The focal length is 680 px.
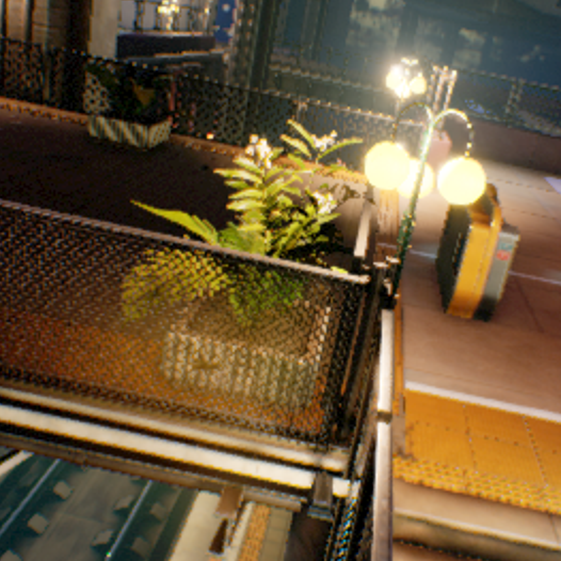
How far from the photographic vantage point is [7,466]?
5489 millimetres

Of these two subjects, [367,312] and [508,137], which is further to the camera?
[508,137]

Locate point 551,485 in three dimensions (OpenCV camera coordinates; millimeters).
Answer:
(1846, 1371, 4548)

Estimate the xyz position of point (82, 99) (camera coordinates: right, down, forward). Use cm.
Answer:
(-430, -405, 1528)

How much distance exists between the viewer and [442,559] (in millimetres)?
4120

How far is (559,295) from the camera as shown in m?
8.34

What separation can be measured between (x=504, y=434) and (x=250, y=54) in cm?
3261

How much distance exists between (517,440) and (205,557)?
8.38 metres

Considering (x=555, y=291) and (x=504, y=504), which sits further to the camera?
(x=555, y=291)

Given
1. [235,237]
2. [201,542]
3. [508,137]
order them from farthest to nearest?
[508,137] > [201,542] > [235,237]

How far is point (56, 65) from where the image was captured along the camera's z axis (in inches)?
538

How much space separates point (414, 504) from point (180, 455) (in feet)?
5.17

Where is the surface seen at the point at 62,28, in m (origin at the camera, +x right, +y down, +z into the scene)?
(-4.45, -5.27, 14.34)

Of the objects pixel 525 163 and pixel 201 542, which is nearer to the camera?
pixel 201 542

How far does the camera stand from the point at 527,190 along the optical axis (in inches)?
582

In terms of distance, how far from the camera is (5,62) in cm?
1418

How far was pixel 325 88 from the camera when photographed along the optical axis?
38797mm

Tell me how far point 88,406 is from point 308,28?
5855cm

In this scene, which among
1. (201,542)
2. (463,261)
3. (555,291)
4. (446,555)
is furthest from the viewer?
(201,542)

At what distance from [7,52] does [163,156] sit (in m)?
4.69

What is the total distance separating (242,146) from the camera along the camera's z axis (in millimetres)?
13587

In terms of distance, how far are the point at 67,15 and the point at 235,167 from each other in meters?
5.69

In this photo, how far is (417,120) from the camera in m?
17.0
